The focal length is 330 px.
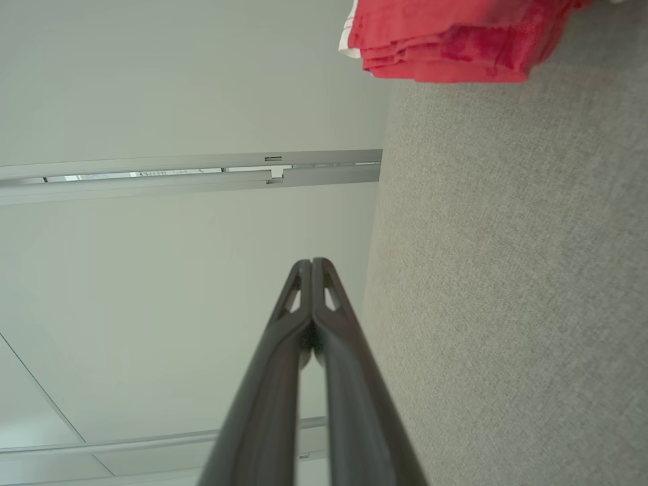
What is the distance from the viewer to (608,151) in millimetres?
125

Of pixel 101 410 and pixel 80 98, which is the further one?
pixel 101 410

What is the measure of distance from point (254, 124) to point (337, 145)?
14.0 cm

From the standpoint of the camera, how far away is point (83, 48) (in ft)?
1.399

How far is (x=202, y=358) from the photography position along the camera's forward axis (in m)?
0.708

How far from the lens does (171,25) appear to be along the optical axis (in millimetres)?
461

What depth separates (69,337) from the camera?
0.644m

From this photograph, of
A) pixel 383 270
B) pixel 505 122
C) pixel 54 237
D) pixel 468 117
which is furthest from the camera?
pixel 54 237

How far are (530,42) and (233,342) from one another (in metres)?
0.704

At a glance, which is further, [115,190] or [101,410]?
[101,410]

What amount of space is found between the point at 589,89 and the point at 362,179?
46.0cm

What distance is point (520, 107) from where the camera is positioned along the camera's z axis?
165mm

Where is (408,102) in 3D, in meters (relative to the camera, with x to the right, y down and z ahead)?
(0.073, -0.122, 0.292)

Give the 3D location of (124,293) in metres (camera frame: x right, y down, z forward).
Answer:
(-0.381, 0.098, 0.610)

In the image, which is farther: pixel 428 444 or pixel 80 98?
pixel 80 98

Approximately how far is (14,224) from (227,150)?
0.392 m

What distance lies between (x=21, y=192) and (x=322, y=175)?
0.490 meters

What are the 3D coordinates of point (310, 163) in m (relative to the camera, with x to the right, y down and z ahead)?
(-0.023, -0.131, 0.547)

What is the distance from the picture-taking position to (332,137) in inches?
22.03

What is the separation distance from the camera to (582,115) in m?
0.134

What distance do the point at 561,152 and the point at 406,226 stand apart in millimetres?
167

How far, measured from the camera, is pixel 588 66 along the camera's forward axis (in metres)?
0.130

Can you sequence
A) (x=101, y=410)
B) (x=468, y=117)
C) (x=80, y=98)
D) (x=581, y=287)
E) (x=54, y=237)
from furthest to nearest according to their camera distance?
(x=101, y=410), (x=54, y=237), (x=80, y=98), (x=468, y=117), (x=581, y=287)
